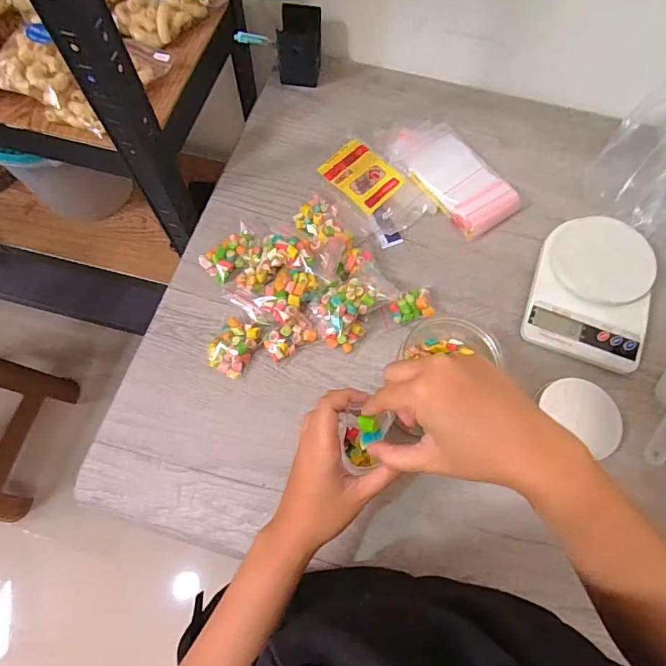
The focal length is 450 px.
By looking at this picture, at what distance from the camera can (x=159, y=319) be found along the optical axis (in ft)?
1.701

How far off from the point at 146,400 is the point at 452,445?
351 millimetres

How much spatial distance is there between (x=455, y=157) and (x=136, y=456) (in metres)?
0.533

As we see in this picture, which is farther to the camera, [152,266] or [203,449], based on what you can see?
[152,266]

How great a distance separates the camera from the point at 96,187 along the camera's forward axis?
34.33 inches

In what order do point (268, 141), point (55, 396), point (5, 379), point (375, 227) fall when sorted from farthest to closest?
point (55, 396) → point (5, 379) → point (268, 141) → point (375, 227)

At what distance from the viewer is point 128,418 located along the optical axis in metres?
0.480

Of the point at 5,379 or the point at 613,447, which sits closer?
the point at 613,447

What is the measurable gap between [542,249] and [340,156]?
283 mm

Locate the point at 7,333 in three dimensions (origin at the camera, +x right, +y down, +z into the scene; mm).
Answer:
(-930, 1, 1298)

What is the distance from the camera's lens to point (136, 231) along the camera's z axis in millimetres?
886

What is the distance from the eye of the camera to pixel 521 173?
2.035 ft

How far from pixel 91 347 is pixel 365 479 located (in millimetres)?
1253

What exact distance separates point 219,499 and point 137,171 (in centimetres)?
37.6

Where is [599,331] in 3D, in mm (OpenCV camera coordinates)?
(301, -1, 506)

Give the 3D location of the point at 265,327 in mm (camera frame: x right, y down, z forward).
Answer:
(-75, -6, 500)

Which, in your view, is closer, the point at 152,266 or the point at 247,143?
the point at 247,143

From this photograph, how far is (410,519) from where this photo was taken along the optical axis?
44.2 centimetres

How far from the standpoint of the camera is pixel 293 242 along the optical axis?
1.647 ft

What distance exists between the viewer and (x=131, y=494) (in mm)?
453

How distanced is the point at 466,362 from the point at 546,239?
0.362m

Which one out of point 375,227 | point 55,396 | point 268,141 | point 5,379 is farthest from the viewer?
point 55,396

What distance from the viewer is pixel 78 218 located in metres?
0.884
